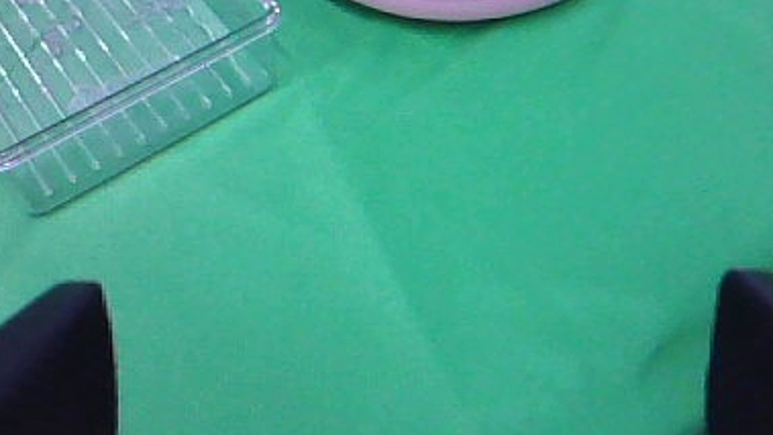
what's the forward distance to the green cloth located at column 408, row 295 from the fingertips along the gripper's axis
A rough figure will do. 0.24 m
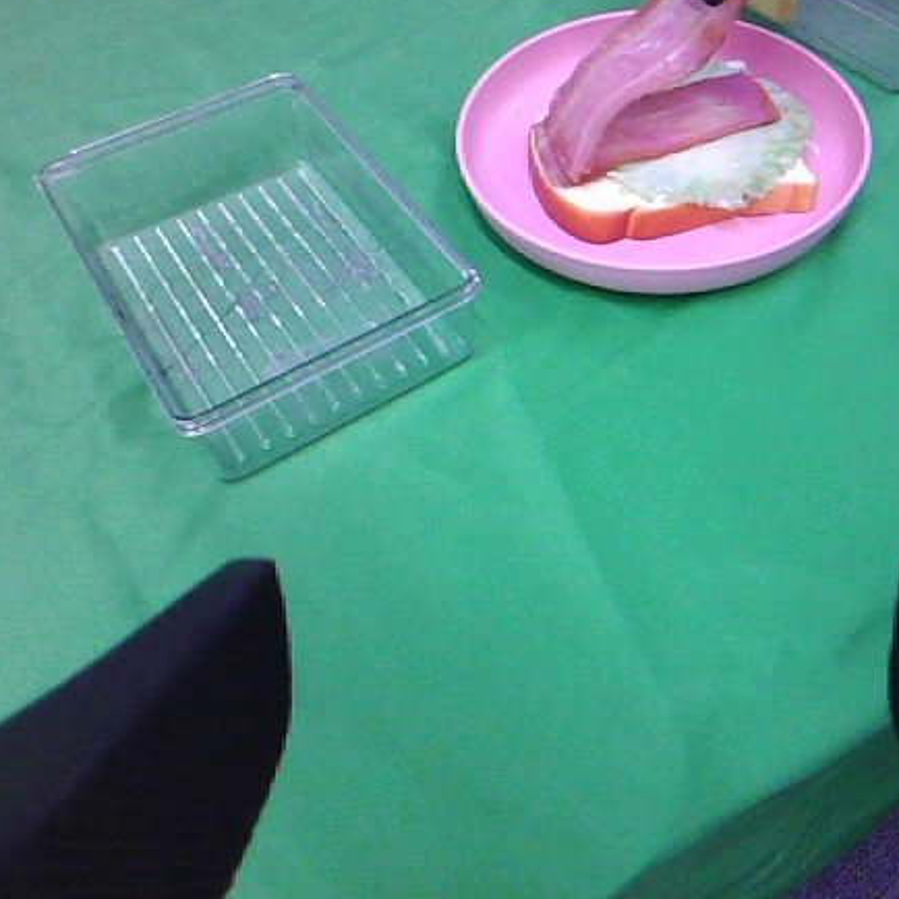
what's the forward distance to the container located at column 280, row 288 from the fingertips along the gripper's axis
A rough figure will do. 0.38 m
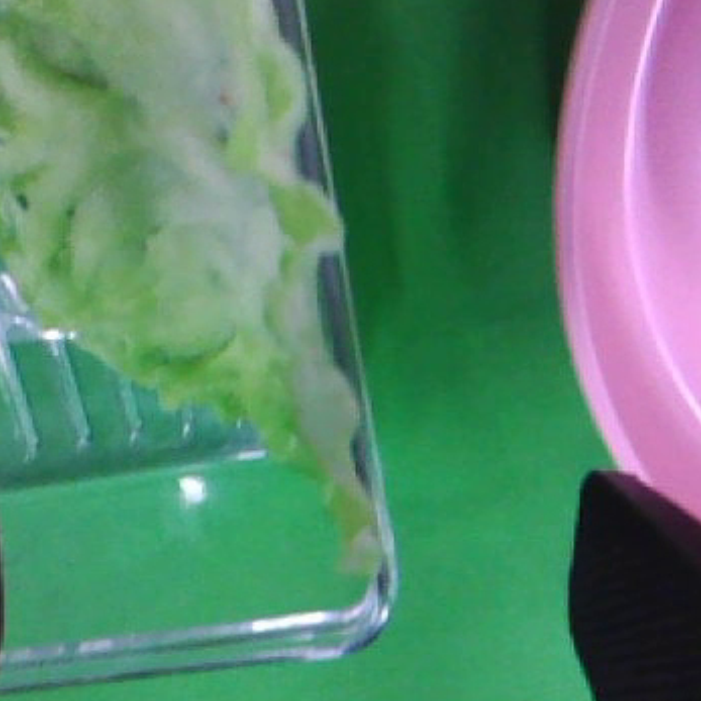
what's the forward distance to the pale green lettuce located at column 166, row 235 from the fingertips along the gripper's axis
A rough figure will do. 0.07 m
